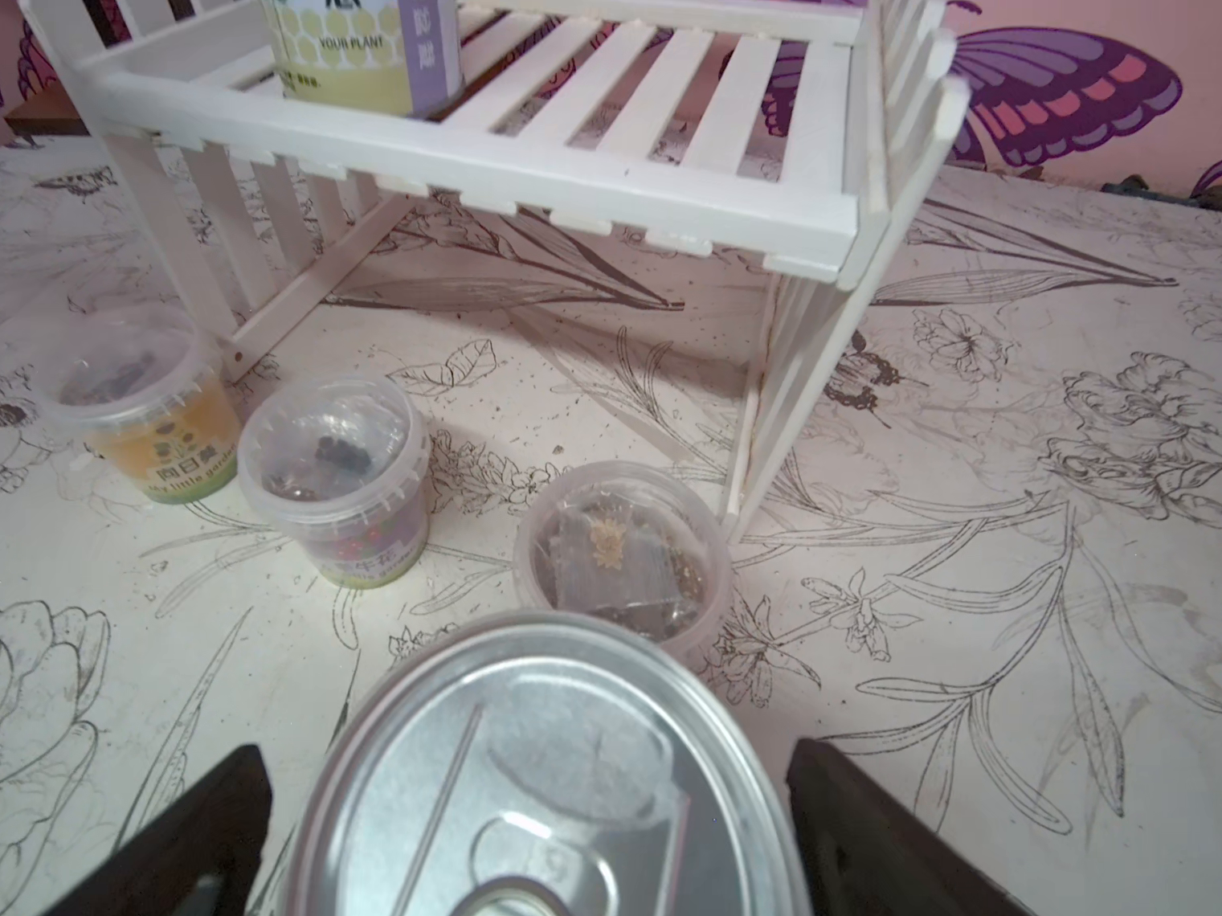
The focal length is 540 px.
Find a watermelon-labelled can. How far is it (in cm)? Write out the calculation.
Position in the image: (365, 50)
Opposite edges: (275, 56), (458, 56)
Span in pixels = 458 - 275 = 183 px
Physical span ~ 6.7 cm
Distance from the camera = focal length * physical span / span in pixels = 540 * 6.7 / 183 = 19.8 cm
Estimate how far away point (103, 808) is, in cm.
18.9
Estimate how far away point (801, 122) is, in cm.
20.4
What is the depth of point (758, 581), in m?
0.238
